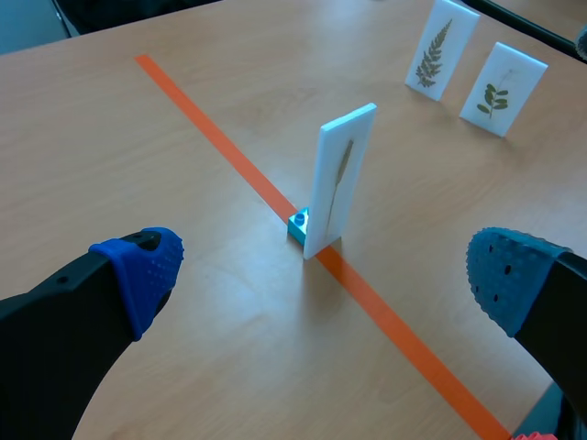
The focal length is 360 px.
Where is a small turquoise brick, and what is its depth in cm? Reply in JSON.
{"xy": [298, 220], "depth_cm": 33.6}
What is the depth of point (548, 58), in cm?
58.3
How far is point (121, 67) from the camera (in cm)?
48.0
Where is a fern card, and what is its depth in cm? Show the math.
Pixel: (451, 23)
Edge pixels: (420, 39), (459, 58)
Size in pixels = sqrt((459 - 420)^2 + (58 - 39)^2) = 43 px
Physical size ≈ 5.4 cm
Depth = focal length * physical size / size in pixels = 360 * 5.4 / 43 = 45.2 cm
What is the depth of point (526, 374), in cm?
28.7
